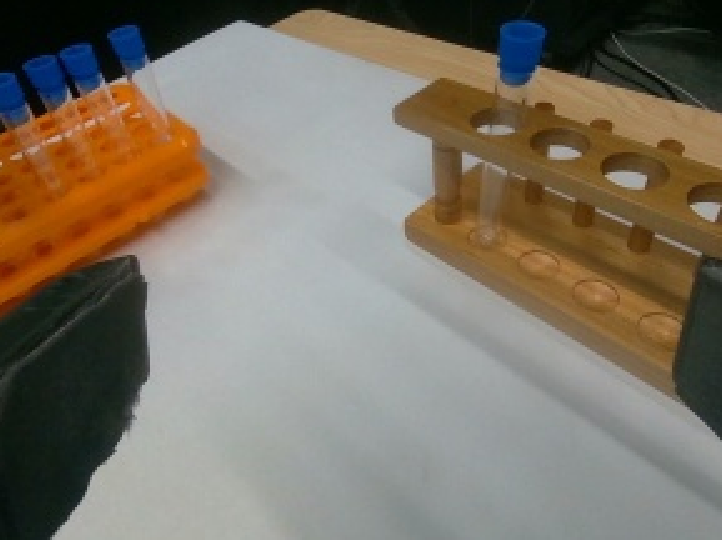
Operator: What's the biggest dimension of the blue cap at <520, 33>, in millimeters? A rough figure will do. Tell me briefly.
Robot: 24 mm or so.
Operator: Does the blue cap at <520, 33> measure less than 30 mm from side to side? (Y/N)
Robot: Y
Operator: i need the depth for the blue cap at <520, 33>
I need it in millimeters. A rough figure will do. Tell me briefly.
Robot: Depth: 202 mm.
